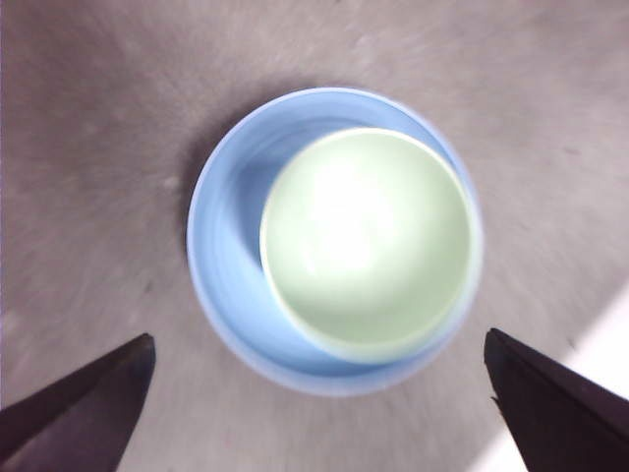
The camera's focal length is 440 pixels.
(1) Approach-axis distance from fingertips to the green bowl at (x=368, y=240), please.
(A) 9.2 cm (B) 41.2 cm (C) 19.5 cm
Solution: C
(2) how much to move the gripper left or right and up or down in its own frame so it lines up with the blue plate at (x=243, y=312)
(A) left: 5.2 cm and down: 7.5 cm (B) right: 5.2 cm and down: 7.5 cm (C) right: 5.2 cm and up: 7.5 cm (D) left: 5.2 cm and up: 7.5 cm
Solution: A
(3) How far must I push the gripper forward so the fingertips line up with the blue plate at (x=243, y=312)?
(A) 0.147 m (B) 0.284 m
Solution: A
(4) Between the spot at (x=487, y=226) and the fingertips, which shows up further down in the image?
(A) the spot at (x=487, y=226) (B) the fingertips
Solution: B
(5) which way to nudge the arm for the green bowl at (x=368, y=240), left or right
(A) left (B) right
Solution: B
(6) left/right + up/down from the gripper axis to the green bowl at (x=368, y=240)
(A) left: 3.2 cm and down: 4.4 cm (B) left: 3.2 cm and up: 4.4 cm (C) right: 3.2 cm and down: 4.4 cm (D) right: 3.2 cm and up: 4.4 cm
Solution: C
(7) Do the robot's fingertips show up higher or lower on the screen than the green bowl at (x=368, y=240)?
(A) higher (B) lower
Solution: B
